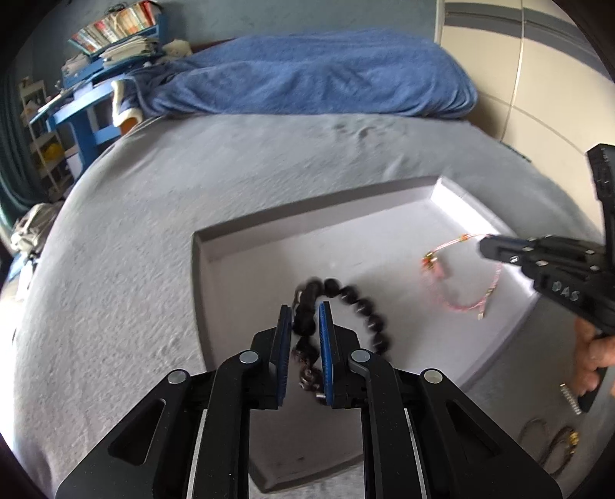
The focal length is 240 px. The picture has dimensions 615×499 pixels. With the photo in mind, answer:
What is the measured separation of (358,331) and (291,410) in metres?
0.07

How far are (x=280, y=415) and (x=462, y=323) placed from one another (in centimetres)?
15.4

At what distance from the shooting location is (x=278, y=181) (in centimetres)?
30.8

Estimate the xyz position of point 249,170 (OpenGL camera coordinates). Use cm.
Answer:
(-8.6, 12.4, -33.0)

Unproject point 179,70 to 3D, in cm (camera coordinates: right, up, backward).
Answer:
(-53.0, 75.9, -64.6)

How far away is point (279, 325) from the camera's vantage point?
9.9 cm

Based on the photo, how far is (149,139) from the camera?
45.7 cm

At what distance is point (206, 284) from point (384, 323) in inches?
5.38

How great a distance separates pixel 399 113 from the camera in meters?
0.68

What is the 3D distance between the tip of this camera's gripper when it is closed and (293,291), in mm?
55

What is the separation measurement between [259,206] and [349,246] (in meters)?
0.12

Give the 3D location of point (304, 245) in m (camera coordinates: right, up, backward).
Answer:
(-0.003, 0.008, -0.219)

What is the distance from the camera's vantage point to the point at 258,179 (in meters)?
0.31

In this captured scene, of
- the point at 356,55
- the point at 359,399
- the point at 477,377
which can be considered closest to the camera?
the point at 359,399

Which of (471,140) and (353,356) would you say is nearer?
(353,356)

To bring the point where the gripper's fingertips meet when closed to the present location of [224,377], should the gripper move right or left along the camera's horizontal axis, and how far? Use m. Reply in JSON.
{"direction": "left", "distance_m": 0.026}

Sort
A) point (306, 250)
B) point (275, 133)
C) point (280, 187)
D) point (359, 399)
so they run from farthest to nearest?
point (275, 133), point (280, 187), point (306, 250), point (359, 399)

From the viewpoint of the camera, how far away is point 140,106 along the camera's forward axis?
0.52 meters

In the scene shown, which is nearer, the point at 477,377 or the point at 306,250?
the point at 477,377

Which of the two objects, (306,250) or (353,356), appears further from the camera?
(306,250)

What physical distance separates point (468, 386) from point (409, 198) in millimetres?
213

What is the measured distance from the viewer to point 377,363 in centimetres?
7.1

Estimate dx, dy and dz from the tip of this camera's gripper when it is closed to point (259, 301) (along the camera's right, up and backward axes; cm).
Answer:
(-3.7, -0.1, -4.7)

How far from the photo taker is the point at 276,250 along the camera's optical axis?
21.4cm

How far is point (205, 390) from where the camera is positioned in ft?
0.21

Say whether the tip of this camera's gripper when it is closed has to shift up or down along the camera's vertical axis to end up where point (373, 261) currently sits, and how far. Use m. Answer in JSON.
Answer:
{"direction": "up", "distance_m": 0.028}

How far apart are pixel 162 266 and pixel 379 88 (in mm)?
843
